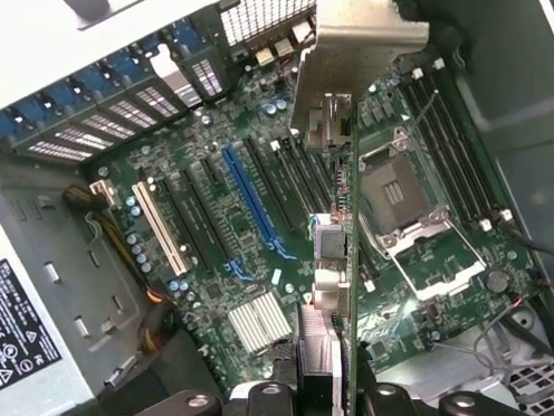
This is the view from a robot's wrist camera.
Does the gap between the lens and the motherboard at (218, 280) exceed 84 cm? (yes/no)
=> no
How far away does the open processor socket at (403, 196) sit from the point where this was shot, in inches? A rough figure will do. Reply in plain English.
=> The open processor socket at (403, 196) is at a depth of 15 in.
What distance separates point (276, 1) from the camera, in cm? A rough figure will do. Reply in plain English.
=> The estimated depth of point (276, 1) from the camera is 31 cm.
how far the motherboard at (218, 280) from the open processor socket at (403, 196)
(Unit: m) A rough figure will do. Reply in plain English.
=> The straight-line distance between the motherboard at (218, 280) and the open processor socket at (403, 196) is 0.18 m.
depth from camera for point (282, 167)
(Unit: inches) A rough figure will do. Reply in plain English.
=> From where the picture was taken, point (282, 167) is about 15 in away.
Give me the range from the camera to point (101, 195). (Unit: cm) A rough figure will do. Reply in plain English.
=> From where the picture was taken, point (101, 195) is about 35 cm away.
